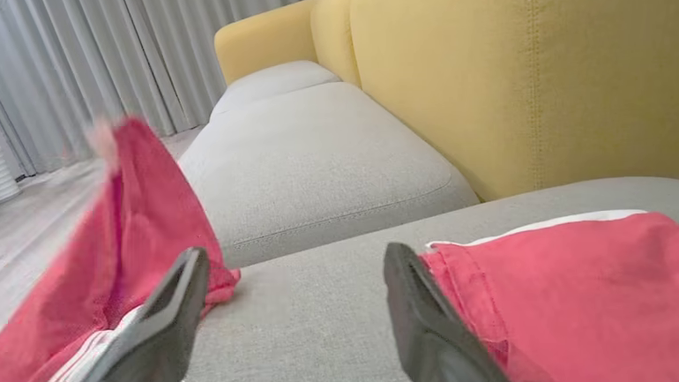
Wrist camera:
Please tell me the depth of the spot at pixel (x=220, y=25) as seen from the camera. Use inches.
131.5 inches.
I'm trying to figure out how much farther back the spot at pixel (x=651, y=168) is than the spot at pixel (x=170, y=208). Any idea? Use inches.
8.7 inches.
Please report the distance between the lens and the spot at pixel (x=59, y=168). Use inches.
134.7 inches.
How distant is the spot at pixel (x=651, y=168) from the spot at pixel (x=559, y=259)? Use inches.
16.1 inches.
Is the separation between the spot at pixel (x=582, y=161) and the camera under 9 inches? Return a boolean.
False
